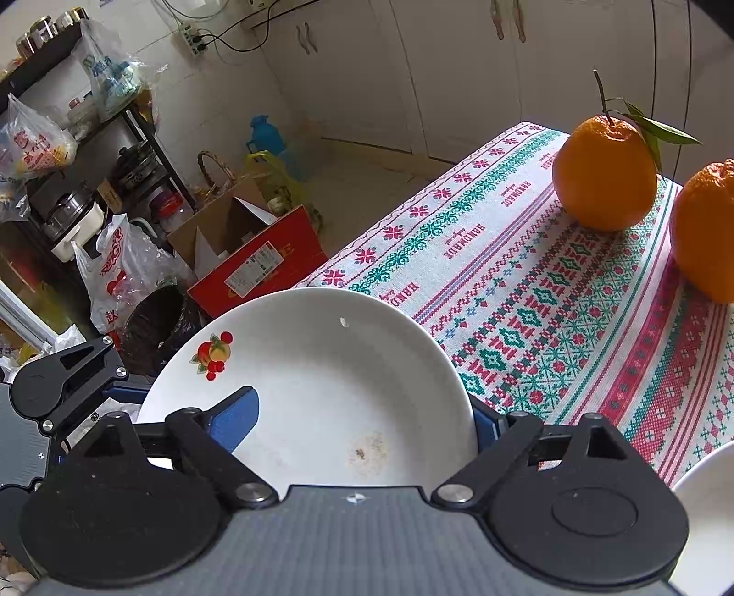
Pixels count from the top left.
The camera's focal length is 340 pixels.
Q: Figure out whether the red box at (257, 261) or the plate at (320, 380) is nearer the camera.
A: The plate is closer.
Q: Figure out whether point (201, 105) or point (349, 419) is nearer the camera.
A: Point (349, 419) is closer.
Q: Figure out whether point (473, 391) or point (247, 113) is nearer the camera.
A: Point (473, 391) is closer.
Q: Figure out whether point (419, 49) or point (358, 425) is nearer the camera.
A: Point (358, 425) is closer.
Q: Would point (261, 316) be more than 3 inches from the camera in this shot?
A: Yes.
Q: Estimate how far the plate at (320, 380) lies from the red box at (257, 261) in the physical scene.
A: About 24.0 inches.
